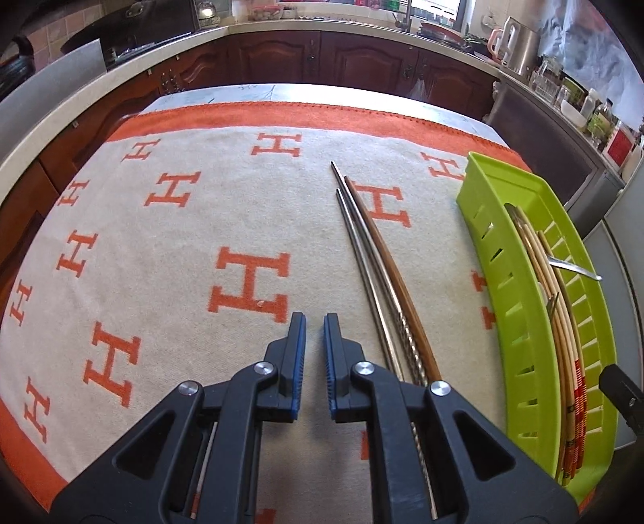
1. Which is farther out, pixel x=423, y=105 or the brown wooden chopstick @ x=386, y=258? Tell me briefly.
The farther one is pixel x=423, y=105.
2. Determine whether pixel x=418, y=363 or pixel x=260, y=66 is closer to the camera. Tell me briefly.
Pixel x=418, y=363, it seems.
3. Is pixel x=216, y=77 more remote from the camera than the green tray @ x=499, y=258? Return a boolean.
true
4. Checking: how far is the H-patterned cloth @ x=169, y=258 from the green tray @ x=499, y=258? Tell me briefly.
They're about 22.4 cm apart.
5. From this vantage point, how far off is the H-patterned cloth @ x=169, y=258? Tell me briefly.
The depth is 14.7 cm.
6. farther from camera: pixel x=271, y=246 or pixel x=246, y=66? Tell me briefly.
Pixel x=246, y=66 is the farther one.
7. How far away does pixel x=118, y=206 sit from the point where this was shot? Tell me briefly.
17.3 cm or so.
